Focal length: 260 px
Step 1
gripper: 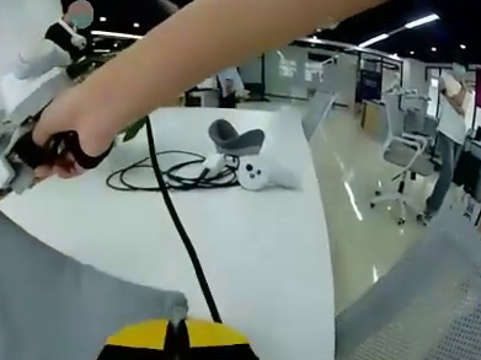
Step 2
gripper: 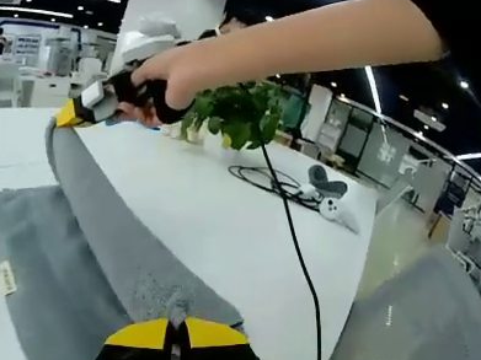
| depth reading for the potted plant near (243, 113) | 79 cm. |
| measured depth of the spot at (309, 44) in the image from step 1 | 580 cm. |
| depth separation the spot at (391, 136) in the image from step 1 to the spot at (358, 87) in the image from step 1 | 391 cm. |
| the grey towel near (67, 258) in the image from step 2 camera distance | 23 cm. |
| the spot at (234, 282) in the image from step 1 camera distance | 30 cm. |
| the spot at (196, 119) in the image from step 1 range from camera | 127 cm. |
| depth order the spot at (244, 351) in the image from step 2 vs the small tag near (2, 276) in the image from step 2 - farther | The small tag near (2, 276) in the image from step 2. |
